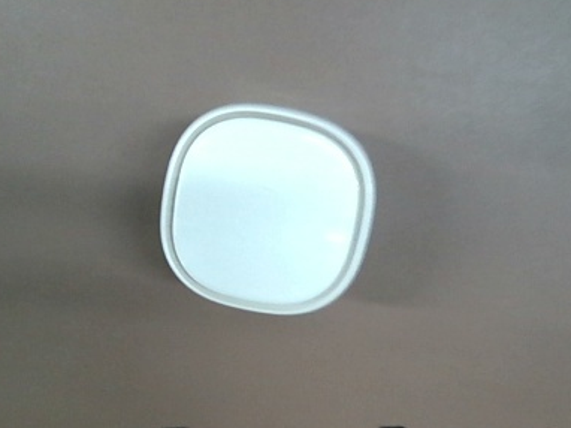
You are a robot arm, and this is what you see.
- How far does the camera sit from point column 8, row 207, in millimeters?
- Approx. 504 millimeters.
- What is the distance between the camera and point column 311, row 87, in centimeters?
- Approx. 47.4 centimeters.
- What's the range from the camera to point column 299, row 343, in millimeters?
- Approx. 512 millimeters.
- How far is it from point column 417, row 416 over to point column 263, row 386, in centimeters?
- Approx. 14.5 centimeters.
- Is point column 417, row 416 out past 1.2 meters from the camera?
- No.
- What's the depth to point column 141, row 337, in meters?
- Approx. 0.518 meters.
